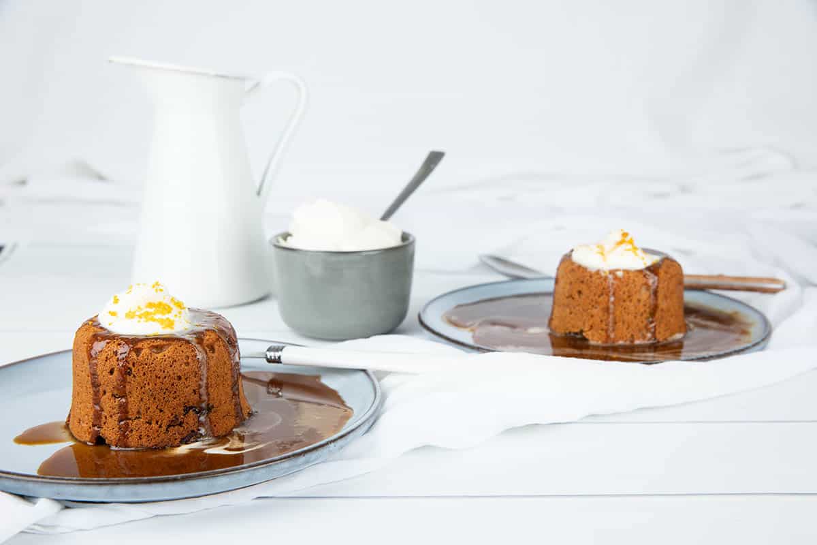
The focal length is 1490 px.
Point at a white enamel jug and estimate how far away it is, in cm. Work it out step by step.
Position in the image: (205, 187)
Opposite edges: (201, 72), (208, 307)
Size in pixels = √((208 − 201)² + (307 − 72)²) = 235 px
Real size ≈ 14.9 cm
Depth = focal length × real size / size in pixels = 1490 × 14.9 / 235 = 94.5 cm
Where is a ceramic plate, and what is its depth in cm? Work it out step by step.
Position in the image: (532, 310)
Opposite edges: (419, 315), (769, 335)
Size in pixels = √((769 − 419)² + (335 − 315)²) = 351 px
Real size ≈ 20.7 cm
Depth = focal length × real size / size in pixels = 1490 × 20.7 / 351 = 87.9 cm
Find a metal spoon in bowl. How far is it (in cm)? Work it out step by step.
Position in the image: (414, 182)
Opposite edges: (382, 220), (441, 151)
Size in pixels = √((441 − 382)² + (220 − 151)²) = 91 px
Real size ≈ 5.8 cm
Depth = focal length × real size / size in pixels = 1490 × 5.8 / 91 = 95.0 cm
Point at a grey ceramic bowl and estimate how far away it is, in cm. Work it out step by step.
Position in the image: (344, 289)
Opposite edges: (277, 291), (409, 287)
Size in pixels = √((409 − 277)² + (291 − 287)²) = 132 px
Real size ≈ 7.8 cm
Depth = focal length × real size / size in pixels = 1490 × 7.8 / 132 = 88.0 cm
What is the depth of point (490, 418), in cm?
73.3
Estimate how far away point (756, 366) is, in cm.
79.4
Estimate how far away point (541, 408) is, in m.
0.744
